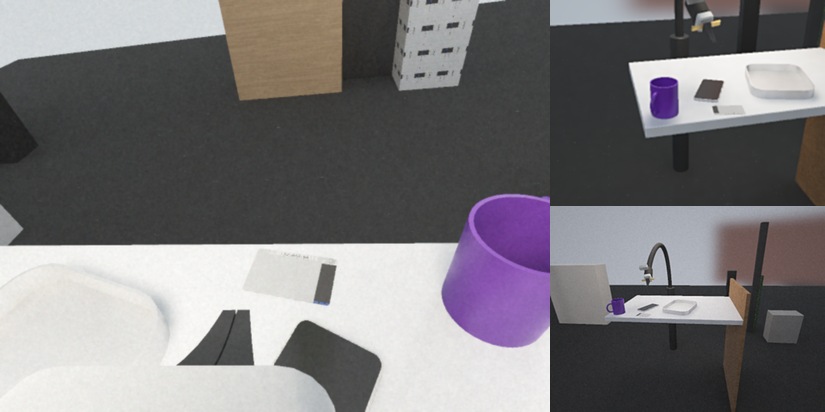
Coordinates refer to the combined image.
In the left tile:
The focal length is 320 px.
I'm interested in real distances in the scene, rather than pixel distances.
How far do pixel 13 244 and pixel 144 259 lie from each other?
1.661 m

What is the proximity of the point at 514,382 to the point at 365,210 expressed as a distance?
4.000 ft

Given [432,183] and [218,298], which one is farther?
[432,183]

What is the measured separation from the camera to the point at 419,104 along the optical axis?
6.827 feet

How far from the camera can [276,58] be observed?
225.9 centimetres

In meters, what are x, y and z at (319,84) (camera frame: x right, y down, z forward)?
(0.335, -0.903, 2.353)

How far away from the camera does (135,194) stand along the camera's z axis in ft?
5.720

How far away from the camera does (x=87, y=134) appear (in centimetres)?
241.7

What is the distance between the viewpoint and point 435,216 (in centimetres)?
133.8

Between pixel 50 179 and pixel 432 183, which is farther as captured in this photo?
pixel 50 179

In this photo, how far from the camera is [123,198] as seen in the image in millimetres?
1728

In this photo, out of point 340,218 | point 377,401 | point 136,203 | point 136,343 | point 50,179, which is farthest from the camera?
point 50,179

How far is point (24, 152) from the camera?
226.3 centimetres

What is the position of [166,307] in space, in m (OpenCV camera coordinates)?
(-0.105, 0.098, 0.308)

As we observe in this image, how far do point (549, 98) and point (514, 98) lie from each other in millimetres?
184

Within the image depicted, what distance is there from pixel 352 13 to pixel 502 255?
2439mm

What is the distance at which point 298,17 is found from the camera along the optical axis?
2075 mm
